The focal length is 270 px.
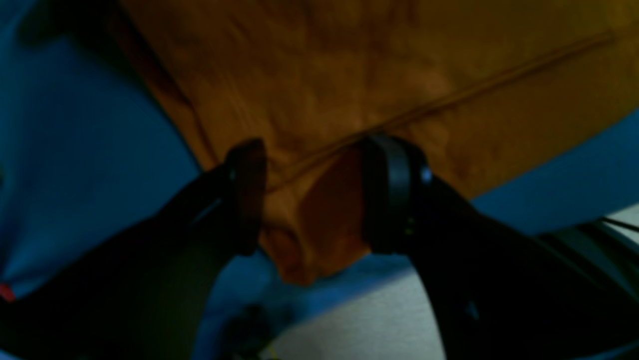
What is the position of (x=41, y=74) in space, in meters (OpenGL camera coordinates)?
(-0.125, 0.048, -0.117)

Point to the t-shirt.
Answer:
[349, 90]

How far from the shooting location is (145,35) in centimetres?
10.6

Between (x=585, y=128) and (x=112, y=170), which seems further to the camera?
(x=112, y=170)

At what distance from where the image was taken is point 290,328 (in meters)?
0.14

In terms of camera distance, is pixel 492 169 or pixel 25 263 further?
pixel 25 263

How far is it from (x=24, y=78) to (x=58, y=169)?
42 millimetres

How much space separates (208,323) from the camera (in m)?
0.15

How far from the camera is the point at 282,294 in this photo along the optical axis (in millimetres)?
137

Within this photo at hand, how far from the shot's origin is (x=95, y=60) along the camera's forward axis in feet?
0.37

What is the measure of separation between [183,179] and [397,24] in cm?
10.9

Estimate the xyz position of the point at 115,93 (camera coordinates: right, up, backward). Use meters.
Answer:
(-0.090, 0.038, -0.115)

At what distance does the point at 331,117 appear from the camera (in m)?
0.10

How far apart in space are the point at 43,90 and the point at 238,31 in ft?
0.32

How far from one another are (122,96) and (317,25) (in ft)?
0.29

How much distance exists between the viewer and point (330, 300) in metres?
0.14

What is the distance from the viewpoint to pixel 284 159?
0.11 meters
